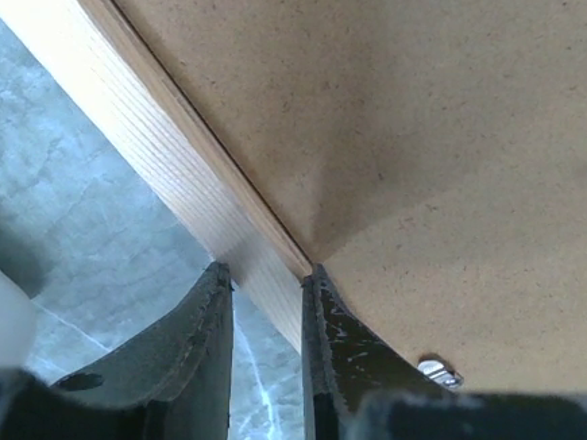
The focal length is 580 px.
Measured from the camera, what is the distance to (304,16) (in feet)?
0.370

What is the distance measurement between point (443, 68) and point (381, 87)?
1.3cm

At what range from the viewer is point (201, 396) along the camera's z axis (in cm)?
7.0

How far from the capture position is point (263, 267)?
0.151m

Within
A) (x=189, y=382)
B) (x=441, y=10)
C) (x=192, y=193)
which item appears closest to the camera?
(x=189, y=382)

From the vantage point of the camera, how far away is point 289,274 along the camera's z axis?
0.495 feet

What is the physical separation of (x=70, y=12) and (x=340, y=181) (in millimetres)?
68

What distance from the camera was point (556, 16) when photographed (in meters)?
0.110

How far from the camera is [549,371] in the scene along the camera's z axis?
7.33 inches

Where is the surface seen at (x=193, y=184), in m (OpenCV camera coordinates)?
(-0.023, -0.009, 0.137)

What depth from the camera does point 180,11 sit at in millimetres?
114

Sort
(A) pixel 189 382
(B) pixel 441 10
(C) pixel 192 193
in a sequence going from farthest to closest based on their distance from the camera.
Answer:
(C) pixel 192 193
(B) pixel 441 10
(A) pixel 189 382

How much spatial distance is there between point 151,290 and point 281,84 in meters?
0.086

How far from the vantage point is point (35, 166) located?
5.82 inches

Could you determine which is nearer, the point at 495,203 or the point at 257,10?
the point at 257,10

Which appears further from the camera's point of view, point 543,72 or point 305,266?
point 305,266

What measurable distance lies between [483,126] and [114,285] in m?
0.116

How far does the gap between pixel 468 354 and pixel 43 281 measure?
0.433 ft

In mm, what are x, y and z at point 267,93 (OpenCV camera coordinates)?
(-5, -27, 124)

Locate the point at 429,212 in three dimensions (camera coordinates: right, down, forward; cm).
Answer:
(3.4, -0.2, 14.4)

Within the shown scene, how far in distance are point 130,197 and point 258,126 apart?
0.149ft

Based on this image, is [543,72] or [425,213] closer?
[543,72]

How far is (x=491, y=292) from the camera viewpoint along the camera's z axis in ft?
0.532
